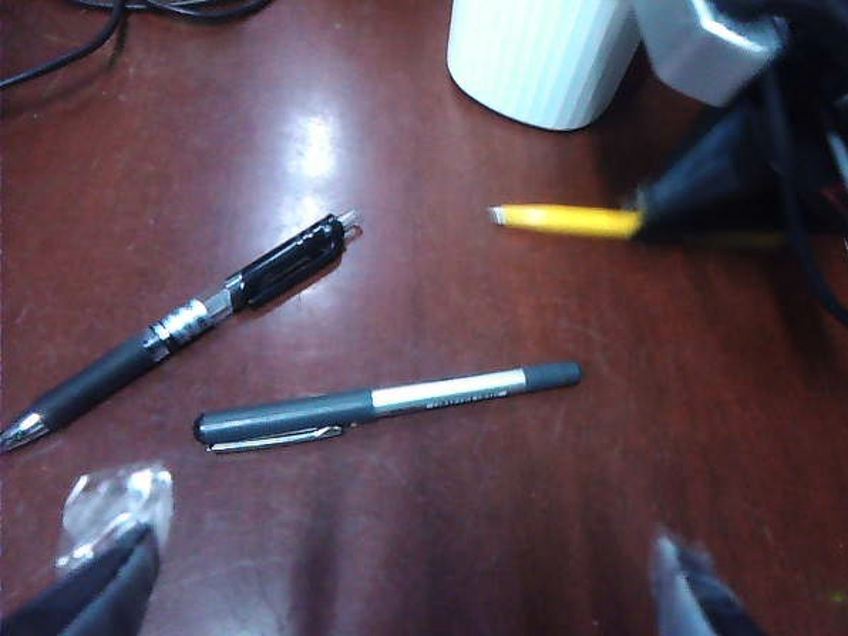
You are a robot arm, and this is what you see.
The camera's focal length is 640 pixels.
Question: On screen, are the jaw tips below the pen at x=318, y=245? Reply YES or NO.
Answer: YES

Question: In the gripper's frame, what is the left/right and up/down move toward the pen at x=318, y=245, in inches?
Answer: 2.1 inches to the left; 1.1 inches down

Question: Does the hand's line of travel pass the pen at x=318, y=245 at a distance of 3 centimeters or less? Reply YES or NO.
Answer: NO

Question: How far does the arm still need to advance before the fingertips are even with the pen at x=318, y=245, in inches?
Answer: 6.7 inches

